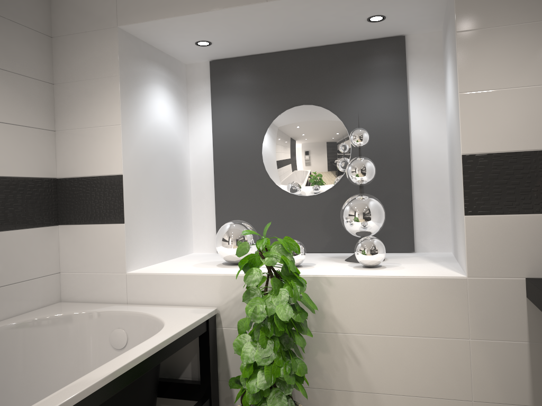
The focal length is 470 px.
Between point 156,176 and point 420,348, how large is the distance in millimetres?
1839

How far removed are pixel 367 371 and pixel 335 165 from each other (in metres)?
1.34

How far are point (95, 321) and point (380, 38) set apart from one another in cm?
242

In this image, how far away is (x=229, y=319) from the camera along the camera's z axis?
8.07ft

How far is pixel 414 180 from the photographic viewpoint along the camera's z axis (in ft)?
9.86

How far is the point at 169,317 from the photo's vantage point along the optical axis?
7.50 feet

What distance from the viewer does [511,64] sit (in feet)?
6.81

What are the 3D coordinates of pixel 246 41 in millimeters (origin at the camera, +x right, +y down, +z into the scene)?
(-158, -938, 3009)

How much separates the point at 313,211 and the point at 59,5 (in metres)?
2.02

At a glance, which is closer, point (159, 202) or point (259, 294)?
point (259, 294)

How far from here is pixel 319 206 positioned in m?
3.15

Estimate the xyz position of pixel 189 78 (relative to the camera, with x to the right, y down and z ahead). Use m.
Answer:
(-0.60, -0.81, 3.46)

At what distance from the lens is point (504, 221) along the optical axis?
2083mm

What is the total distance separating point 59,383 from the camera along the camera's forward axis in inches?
95.0

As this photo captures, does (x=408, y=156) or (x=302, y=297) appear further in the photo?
(x=408, y=156)

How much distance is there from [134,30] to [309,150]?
1.31 meters

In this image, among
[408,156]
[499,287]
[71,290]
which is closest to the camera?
[499,287]

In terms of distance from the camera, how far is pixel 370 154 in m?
3.06

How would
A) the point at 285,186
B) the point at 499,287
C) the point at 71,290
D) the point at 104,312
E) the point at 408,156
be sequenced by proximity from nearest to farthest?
the point at 499,287 → the point at 104,312 → the point at 71,290 → the point at 408,156 → the point at 285,186

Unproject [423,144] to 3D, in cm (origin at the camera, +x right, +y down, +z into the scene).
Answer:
(97, -27, 299)

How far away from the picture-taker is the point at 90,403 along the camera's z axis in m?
1.51

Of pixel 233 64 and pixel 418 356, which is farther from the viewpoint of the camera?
pixel 233 64

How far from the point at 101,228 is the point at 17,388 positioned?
35.0 inches
